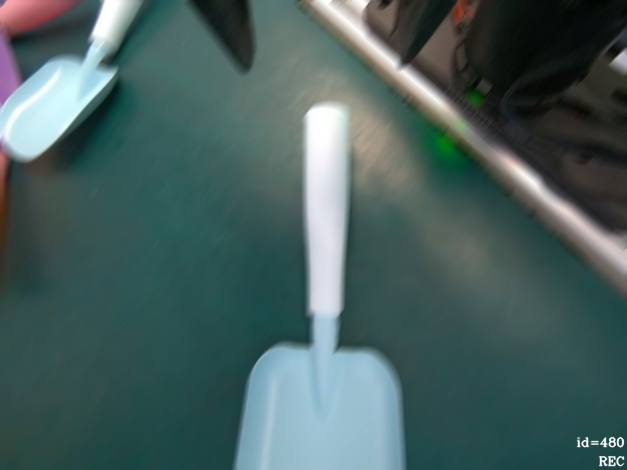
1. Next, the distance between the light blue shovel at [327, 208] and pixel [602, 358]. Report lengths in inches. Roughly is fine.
6 inches
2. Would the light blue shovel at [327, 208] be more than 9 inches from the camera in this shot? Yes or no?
no
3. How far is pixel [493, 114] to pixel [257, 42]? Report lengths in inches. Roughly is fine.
5 inches
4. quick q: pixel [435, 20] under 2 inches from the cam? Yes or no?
no
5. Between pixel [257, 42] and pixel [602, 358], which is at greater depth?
pixel [602, 358]
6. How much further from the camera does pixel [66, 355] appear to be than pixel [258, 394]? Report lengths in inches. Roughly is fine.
1 inch
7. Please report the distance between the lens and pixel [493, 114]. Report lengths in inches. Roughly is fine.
6 inches
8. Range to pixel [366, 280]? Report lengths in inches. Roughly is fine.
6 inches
